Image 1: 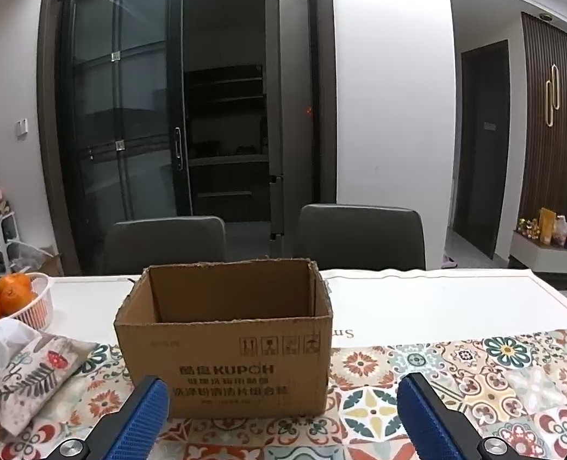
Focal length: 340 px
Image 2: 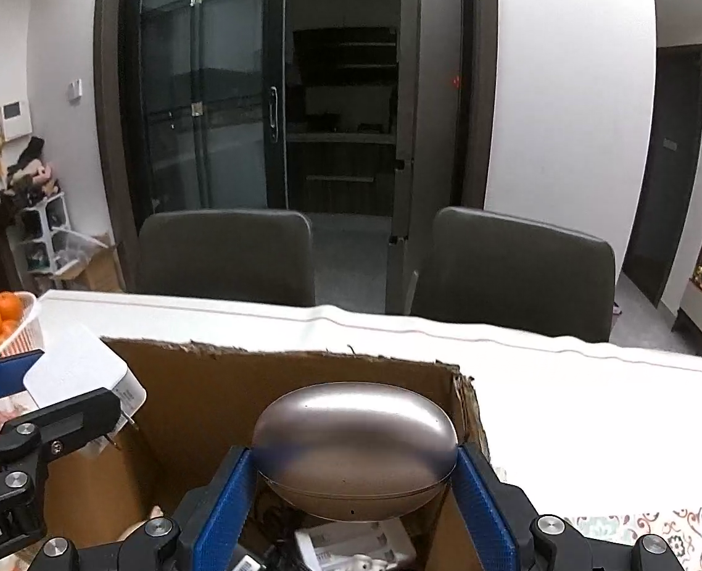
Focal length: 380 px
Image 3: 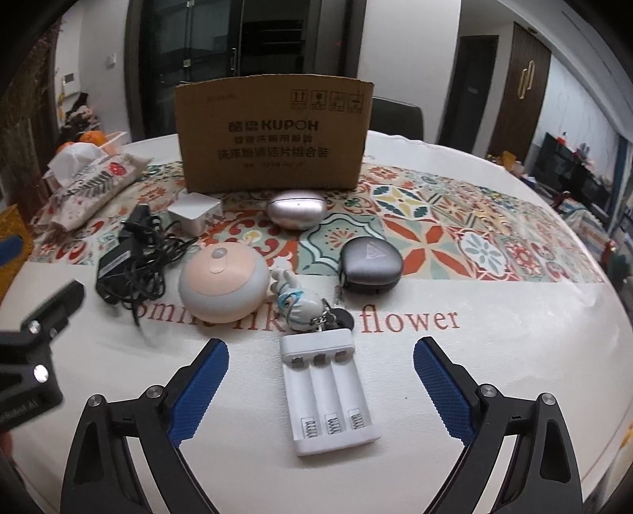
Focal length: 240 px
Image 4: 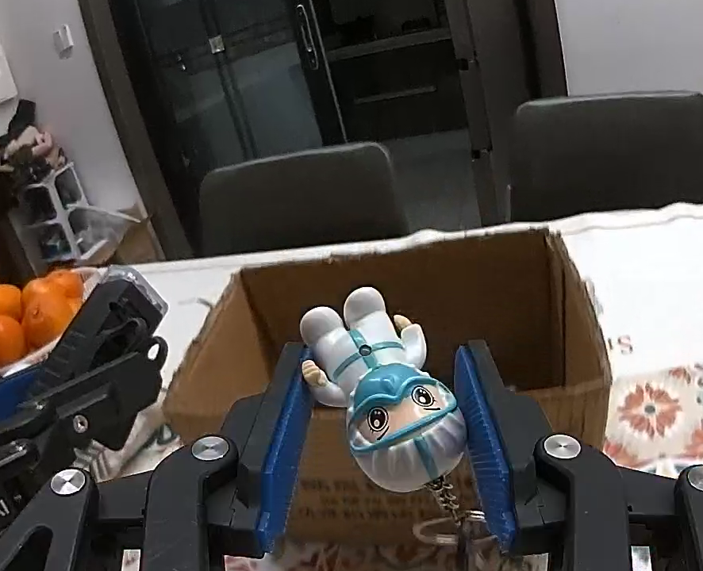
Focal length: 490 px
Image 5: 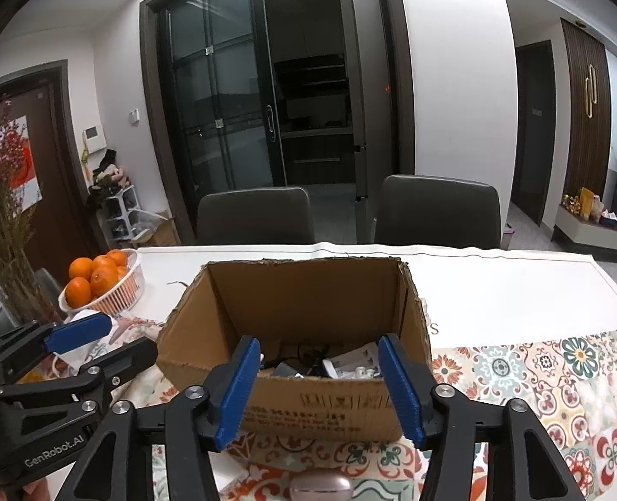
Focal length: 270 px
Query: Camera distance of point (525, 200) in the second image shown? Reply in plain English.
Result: Roughly 117.3 cm from the viewpoint.
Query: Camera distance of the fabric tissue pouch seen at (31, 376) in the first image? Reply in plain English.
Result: Approximately 33.8 cm.
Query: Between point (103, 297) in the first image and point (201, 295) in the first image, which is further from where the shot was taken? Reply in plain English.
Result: Looks like point (103, 297) in the first image.
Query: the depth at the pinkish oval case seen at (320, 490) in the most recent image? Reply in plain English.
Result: The depth is 16.8 cm.
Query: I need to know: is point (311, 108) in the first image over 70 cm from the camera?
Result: Yes.
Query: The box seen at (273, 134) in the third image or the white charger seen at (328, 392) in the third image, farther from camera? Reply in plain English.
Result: Farther: the box
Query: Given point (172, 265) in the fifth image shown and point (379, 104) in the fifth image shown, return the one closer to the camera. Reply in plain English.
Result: point (172, 265) in the fifth image shown
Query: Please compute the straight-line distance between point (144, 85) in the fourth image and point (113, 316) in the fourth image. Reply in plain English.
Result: Close to 176.6 cm.
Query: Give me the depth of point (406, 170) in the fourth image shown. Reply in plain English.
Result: Point (406, 170) in the fourth image shown sits about 285.0 cm away.
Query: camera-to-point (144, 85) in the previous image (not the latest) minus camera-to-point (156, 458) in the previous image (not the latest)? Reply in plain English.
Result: My estimate is 118.8 cm.
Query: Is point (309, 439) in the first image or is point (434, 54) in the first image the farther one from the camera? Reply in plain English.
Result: That's point (434, 54) in the first image.
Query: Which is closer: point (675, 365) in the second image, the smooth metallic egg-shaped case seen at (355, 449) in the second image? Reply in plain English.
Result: The smooth metallic egg-shaped case seen at (355, 449) in the second image, I think.
